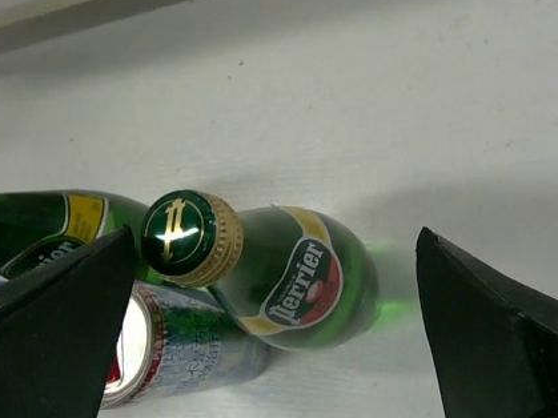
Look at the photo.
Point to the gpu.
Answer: gpu not visible
